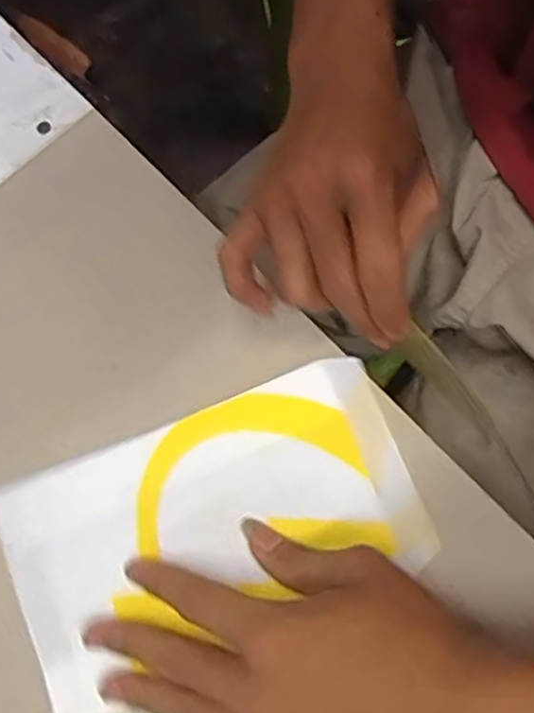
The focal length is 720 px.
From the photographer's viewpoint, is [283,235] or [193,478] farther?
[193,478]

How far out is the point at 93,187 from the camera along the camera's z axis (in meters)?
0.403

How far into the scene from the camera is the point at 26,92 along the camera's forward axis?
0.422 m

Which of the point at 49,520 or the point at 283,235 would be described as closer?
the point at 283,235

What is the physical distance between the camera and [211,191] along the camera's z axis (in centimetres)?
50.7

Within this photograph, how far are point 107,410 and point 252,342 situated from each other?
8.0 centimetres

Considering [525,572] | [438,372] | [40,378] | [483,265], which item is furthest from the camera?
[438,372]

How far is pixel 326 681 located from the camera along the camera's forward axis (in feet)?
0.926

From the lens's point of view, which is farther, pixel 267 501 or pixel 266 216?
pixel 267 501

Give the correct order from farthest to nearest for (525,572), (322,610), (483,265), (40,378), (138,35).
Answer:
(138,35) > (483,265) > (40,378) > (525,572) > (322,610)

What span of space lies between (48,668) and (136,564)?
0.189 feet

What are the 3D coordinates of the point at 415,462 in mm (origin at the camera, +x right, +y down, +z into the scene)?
(74, 52, 360)

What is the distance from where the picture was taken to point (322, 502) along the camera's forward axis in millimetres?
357

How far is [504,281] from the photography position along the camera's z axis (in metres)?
0.415

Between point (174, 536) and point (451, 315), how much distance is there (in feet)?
0.659

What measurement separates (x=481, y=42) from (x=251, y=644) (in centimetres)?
37.1

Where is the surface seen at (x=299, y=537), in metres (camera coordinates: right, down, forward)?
(0.016, 0.086, 0.354)

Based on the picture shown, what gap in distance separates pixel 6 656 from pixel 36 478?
8.1cm

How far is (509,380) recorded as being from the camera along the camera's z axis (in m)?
0.458

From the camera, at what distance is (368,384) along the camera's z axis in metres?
0.363

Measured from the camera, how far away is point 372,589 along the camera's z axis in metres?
0.298

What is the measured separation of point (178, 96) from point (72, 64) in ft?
1.027

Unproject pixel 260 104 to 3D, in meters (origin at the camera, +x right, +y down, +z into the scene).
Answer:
(-0.012, -0.446, 1.241)
